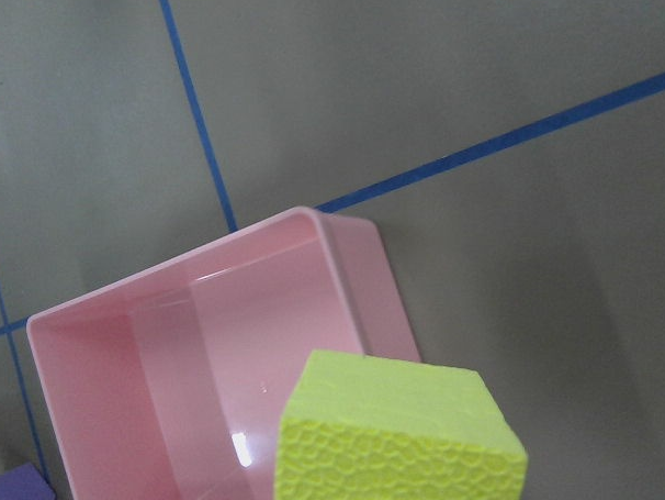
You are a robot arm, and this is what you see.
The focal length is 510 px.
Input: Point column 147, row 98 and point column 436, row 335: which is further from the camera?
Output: The farther one is point column 147, row 98.
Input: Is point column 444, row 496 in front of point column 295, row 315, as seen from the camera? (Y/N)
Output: Y
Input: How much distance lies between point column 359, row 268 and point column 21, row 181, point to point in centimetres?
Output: Roughly 48.7 cm in a straight line.
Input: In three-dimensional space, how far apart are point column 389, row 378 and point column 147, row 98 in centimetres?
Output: Roughly 44.6 cm in a straight line.
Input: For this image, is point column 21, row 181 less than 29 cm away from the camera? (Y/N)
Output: N
